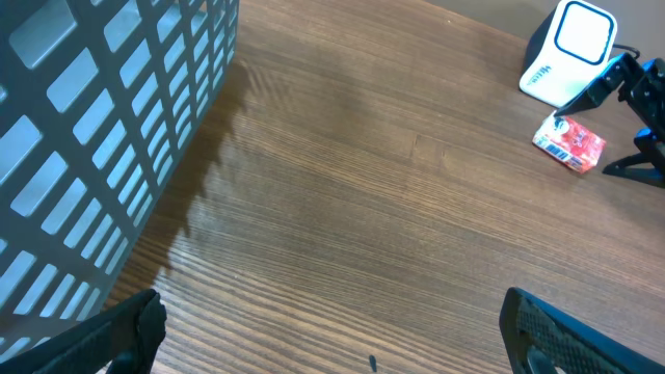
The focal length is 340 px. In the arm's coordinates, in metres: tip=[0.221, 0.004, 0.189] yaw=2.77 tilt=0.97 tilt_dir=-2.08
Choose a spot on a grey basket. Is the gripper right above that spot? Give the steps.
Grey basket: pixel (114, 63)
Spot straight below the gripper: (279, 347)
Gap right in the image ~ -0.095 m
Gap up in the image ~ 0.103 m
Image right, in the arm's axes = (cos(yaw), sin(yaw)) = (cos(2.77), sin(2.77)) = (-0.932, 0.363)
Image up, in the arm's axes = (-sin(yaw), cos(yaw)) = (-0.363, -0.932)
Move = gap right * image right + gap up * image up = -0.095 * (-0.932, 0.363) + 0.103 * (-0.363, -0.932) = (0.051, -0.130) m
Goal = tip + move = (0.221, 0.004) + (0.051, -0.130) = (0.272, -0.126) m
Distance to move = sqrt(0.051**2 + (-0.130)**2) = 0.140 m
Lined up (within 0.02 m)? 0.140 >= 0.02, so no
